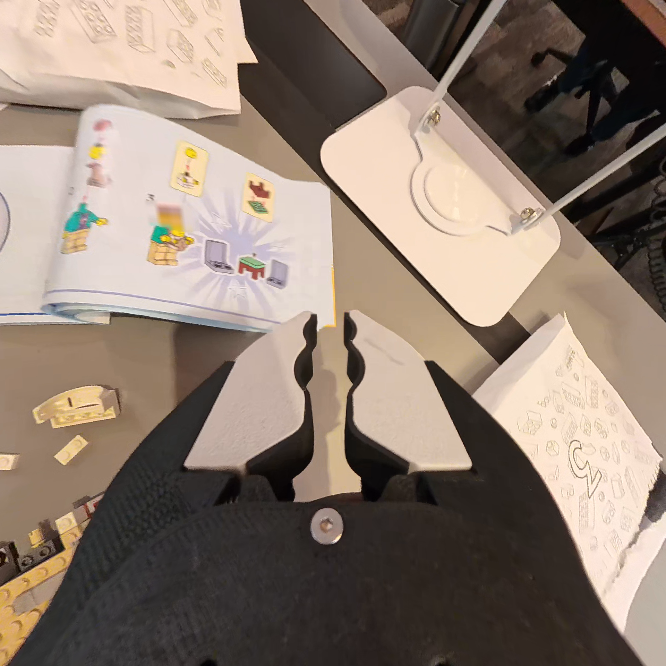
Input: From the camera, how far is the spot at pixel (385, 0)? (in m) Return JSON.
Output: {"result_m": 1.552}
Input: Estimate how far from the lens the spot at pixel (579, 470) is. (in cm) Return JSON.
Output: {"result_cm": 21.0}
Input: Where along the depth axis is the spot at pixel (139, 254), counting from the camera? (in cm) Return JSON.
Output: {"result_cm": 16.4}
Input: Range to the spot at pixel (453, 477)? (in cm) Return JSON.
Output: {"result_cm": 6.2}
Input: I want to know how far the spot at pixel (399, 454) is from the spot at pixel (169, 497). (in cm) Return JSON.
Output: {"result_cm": 5.0}
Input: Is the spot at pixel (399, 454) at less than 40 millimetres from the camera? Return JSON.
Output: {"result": false}
